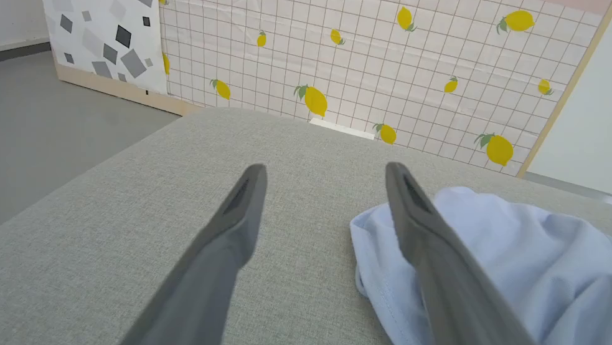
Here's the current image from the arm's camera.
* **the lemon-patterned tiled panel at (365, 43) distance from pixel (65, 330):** 88.3cm
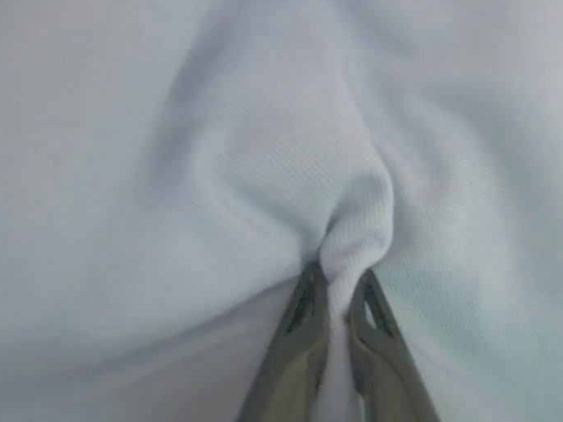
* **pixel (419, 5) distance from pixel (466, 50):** 1.6cm
